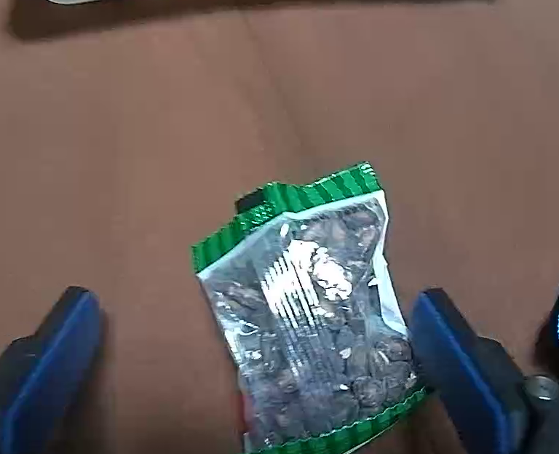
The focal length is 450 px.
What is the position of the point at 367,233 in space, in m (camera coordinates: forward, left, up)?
(0.124, -0.024, -0.002)

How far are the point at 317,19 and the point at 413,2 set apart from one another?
0.057m

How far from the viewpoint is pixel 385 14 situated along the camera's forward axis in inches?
7.60

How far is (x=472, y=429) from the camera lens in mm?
83

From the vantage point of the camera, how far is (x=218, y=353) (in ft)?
0.407

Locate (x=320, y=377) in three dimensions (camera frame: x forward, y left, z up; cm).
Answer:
(11.3, -1.1, -3.9)

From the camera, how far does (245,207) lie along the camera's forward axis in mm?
129

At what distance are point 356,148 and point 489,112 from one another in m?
0.067

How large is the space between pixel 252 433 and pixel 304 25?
0.160 m

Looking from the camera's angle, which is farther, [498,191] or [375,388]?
[498,191]

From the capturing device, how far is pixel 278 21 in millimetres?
183

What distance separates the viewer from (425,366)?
11.0 cm

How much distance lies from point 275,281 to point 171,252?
0.036m

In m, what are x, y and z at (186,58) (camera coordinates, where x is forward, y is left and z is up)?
(0.168, 0.037, 0.066)

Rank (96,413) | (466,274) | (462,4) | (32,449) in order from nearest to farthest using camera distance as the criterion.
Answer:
(32,449) < (96,413) < (466,274) < (462,4)

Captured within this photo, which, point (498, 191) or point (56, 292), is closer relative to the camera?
point (56, 292)

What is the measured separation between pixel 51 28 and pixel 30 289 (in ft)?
0.405

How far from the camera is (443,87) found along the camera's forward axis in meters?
0.175

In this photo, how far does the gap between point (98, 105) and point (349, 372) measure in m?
0.126

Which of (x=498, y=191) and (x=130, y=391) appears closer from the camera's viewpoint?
(x=130, y=391)

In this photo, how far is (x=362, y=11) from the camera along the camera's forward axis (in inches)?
7.57

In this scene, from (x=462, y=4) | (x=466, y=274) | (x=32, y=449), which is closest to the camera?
(x=32, y=449)

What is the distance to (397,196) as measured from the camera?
0.488ft
